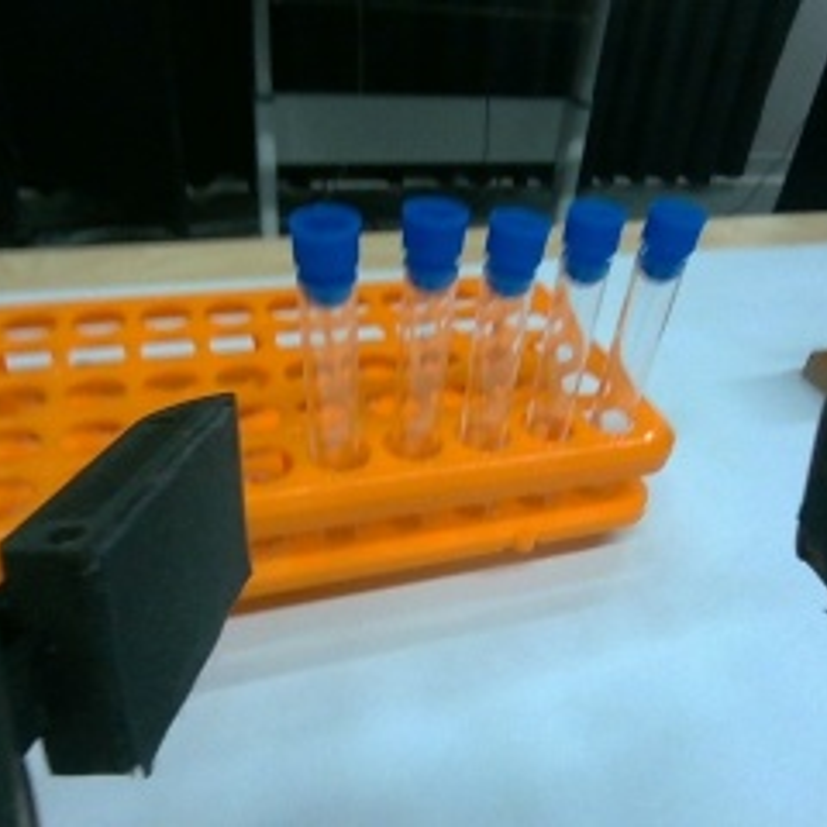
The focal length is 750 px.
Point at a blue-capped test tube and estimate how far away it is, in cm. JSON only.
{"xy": [325, 225], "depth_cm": 16.9}
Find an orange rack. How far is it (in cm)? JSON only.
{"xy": [5, 387], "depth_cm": 23.1}
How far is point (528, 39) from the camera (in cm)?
209.7
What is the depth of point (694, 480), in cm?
30.5
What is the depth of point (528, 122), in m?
1.84
